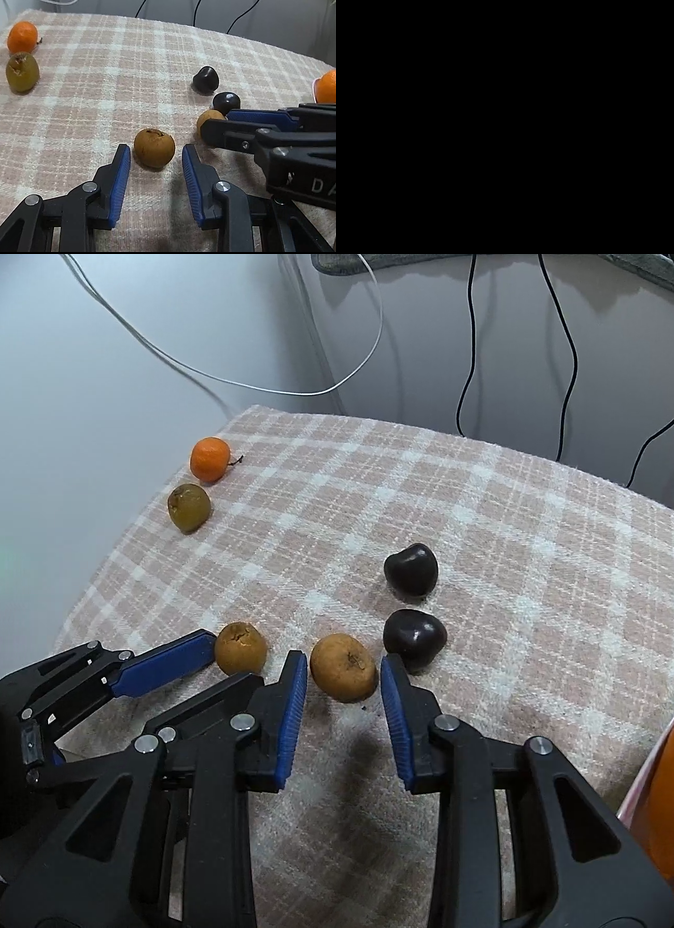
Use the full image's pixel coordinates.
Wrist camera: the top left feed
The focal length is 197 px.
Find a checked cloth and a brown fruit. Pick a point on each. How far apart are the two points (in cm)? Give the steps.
Checked cloth: pixel (96, 86), depth ≈ 16.6 cm
Brown fruit: pixel (154, 147), depth ≈ 11.8 cm
Gap in the image plane ≈ 6.6 cm
Depth gap = 16.6 − 11.8 = 4.8 cm
Straight-line distance = √(gap in the image plane² + depth gap²) = √(6.6² + 4.8²) = 8.2 cm
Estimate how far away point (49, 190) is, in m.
0.101
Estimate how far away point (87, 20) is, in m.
0.234
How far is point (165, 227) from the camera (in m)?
0.102
